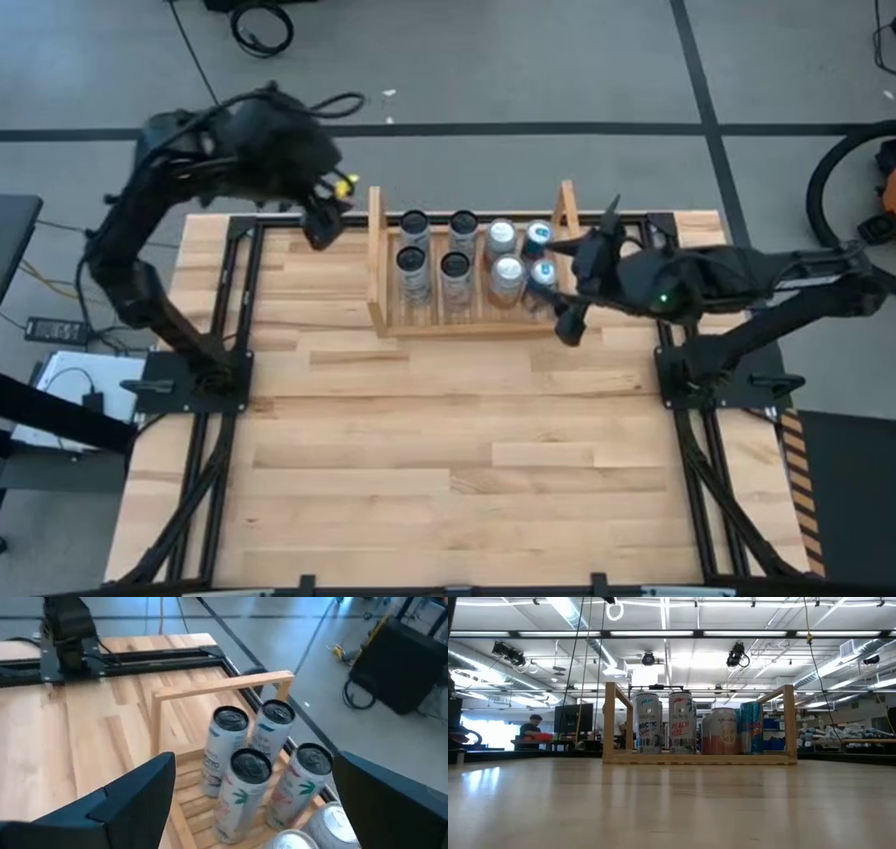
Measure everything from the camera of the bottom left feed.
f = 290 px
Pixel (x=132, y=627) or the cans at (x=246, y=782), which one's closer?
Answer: the cans at (x=246, y=782)
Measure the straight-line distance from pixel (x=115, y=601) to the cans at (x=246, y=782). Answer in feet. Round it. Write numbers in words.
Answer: ten feet
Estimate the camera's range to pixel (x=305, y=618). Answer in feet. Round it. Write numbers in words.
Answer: eleven feet
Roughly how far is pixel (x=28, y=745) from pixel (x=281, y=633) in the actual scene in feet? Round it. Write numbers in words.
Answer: nine feet
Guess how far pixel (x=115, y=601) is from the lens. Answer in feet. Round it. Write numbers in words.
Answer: nine feet
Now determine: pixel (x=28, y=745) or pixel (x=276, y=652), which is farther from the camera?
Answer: pixel (x=276, y=652)
